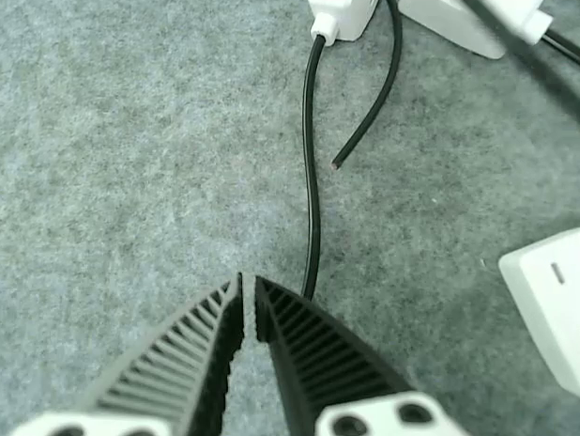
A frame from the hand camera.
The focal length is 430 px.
Operator: Depth to point (163,36), please.
(A) 181 millimeters
(B) 303 millimeters
Robot: A
Operator: Need depth of point (282,101) from the camera.
(A) 733 millimeters
(B) 352 millimeters
(C) 169 millimeters
(D) 1527 millimeters
Robot: C
Operator: Point (557,206) or point (168,72), farther from camera?
(A) point (557,206)
(B) point (168,72)
Robot: B
Operator: From the camera, how far is point (302,151)?
(A) 359 millimeters
(B) 163 millimeters
(C) 789 millimeters
(D) 74 millimeters
Robot: B
Operator: So how far away from us is point (421,152) in this picture?
(A) 101 millimeters
(B) 158 millimeters
Robot: B
Operator: How far from the camera would you say point (205,163) is?
(A) 166 millimeters
(B) 49 millimeters
(C) 73 millimeters
(D) 110 millimeters
Robot: A
